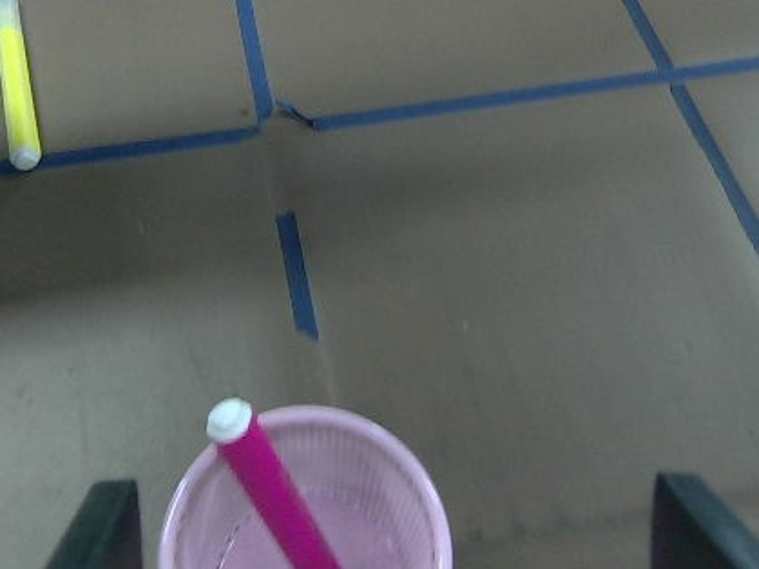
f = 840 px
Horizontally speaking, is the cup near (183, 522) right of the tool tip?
no
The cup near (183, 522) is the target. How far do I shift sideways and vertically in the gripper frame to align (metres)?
0.058 m left, 0.053 m down
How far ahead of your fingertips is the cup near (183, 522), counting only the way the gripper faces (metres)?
about 0.097 m
